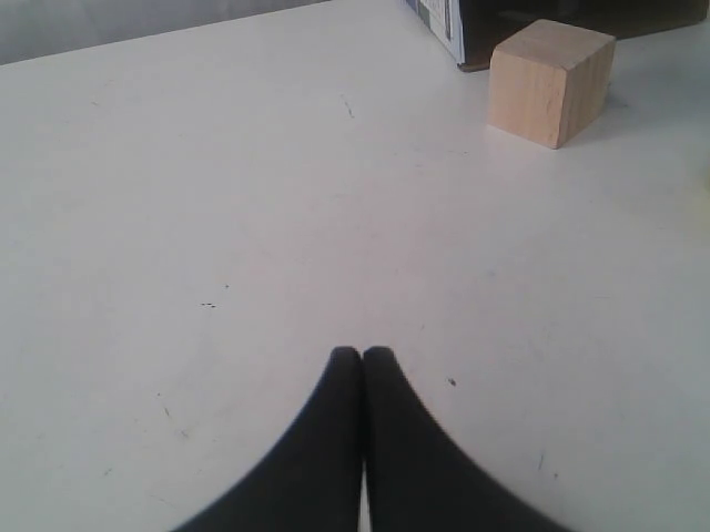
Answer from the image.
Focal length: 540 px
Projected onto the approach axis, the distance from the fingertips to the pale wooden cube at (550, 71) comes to 32.6 centimeters.
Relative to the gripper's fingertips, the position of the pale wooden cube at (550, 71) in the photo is higher.
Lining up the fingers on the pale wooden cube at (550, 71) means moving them 14.5 centimeters right and 4.7 centimeters up.
